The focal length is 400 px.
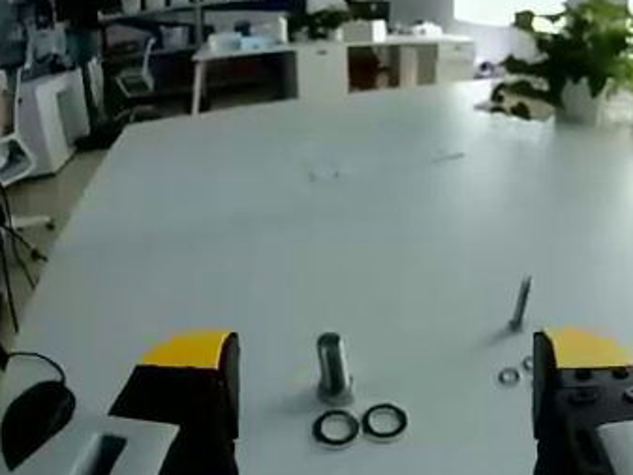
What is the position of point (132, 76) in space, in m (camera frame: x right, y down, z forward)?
(-2.101, -1.644, 3.797)

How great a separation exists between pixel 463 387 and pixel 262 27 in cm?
354.1

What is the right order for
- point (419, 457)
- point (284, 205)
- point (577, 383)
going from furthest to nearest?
point (284, 205), point (419, 457), point (577, 383)

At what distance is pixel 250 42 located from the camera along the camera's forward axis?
9.410ft

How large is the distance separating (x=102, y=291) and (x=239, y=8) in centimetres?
502.3

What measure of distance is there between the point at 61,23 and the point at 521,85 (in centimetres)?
480.1

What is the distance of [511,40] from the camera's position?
2924 millimetres

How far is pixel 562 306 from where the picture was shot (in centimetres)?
35.4

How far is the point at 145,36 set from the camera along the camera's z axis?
4507 mm

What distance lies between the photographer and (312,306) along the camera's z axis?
0.414 m

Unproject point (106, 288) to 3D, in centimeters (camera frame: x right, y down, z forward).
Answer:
(-26.8, 7.5, 45.5)

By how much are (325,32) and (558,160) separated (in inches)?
118.61

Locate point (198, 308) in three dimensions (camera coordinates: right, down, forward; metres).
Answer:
(-0.131, 0.082, 0.423)

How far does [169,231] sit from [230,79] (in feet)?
14.706

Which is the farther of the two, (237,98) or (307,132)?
(237,98)

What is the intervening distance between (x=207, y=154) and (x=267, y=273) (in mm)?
456

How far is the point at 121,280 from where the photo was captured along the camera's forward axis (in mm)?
467

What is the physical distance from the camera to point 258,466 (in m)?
0.265

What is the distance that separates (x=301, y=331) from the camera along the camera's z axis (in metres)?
0.385

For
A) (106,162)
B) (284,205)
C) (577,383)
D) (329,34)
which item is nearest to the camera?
(577,383)

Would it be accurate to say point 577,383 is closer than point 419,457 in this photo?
Yes

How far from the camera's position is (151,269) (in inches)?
19.14

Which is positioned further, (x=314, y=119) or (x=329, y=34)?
(x=329, y=34)
